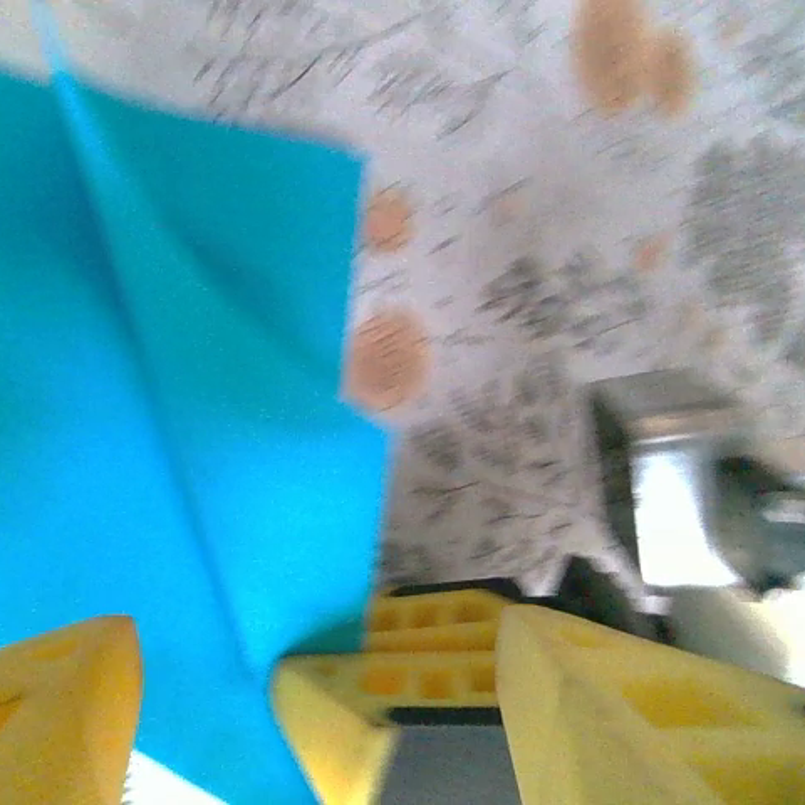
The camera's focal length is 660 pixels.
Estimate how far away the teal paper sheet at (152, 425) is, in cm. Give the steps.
Real span ≈ 14.7 cm
Opposite edges: (152, 111), (152, 755)
Apparent span = 755 - 111 = 644 px
Distance = focal length · real span / apparent span = 660 · 14.7 / 644 = 15.1 cm
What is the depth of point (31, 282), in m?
0.125
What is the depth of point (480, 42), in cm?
18.5
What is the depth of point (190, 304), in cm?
14.0
